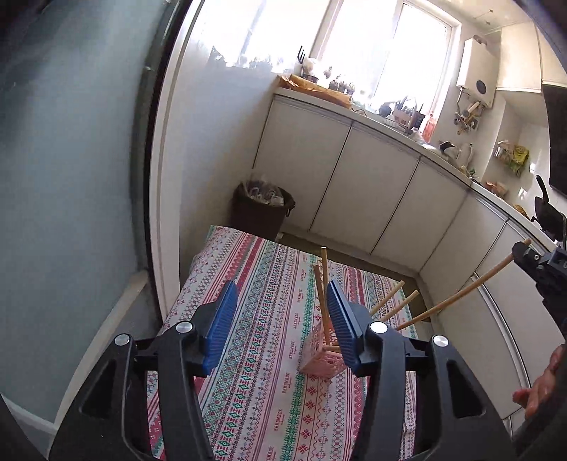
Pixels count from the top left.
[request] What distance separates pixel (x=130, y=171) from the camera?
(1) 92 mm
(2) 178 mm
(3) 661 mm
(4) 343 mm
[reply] 2
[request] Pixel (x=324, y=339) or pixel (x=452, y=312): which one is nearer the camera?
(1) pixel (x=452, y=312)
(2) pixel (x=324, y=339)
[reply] 2
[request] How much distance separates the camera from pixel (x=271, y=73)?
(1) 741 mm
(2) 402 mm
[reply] 1
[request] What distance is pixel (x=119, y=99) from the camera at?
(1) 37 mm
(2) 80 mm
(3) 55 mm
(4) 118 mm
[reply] 4
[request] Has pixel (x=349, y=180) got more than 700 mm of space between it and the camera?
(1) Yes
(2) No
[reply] 1
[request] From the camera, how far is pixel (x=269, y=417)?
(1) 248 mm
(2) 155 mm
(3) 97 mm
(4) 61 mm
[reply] 1
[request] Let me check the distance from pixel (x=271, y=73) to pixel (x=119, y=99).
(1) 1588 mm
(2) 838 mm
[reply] 2
